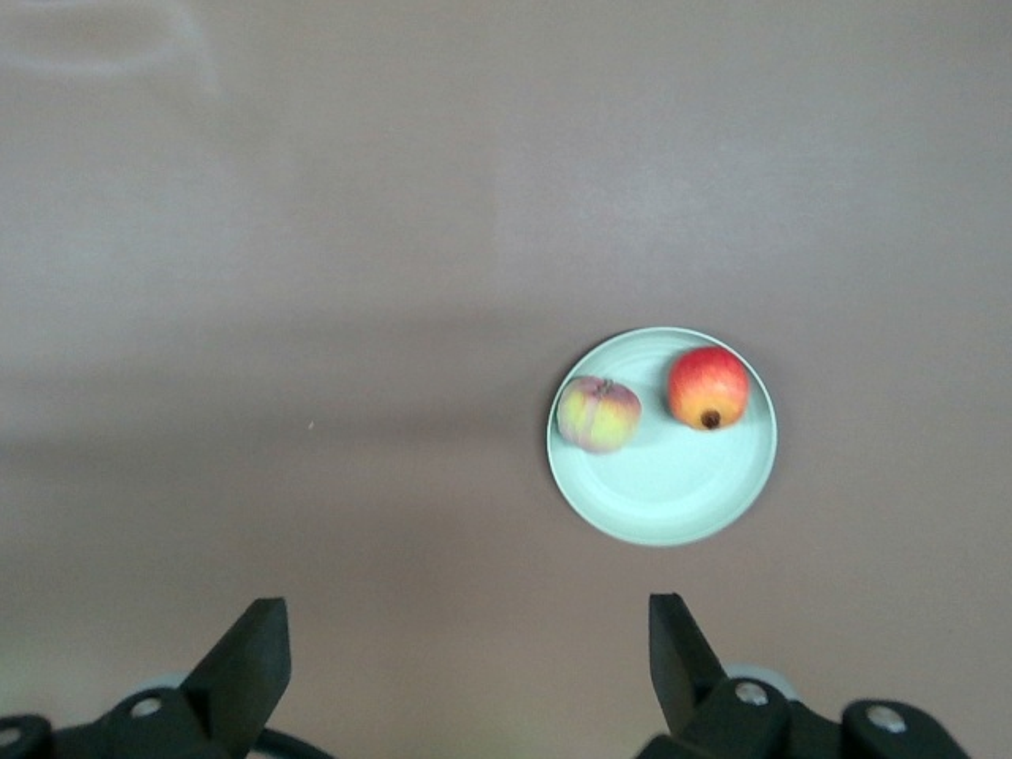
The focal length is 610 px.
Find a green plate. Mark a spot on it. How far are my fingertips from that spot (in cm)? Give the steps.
Where the fingertips would meet: pixel (469, 604), depth ≈ 16.4 cm
Green plate: pixel (680, 483), depth ≈ 64.1 cm
Forward = object depth - fingertip depth = 64.1 - 16.4 = 47.7 cm
Right of the fingertips ≈ 19.0 cm
Down from the fingertips ≈ 4.6 cm
Distance = √(forward² + right² + down²) = √(47.7² + 19.0² + 4.6²) = 51.6 cm
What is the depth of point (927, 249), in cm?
57.9
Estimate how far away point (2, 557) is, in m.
0.749
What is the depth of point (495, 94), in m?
0.592
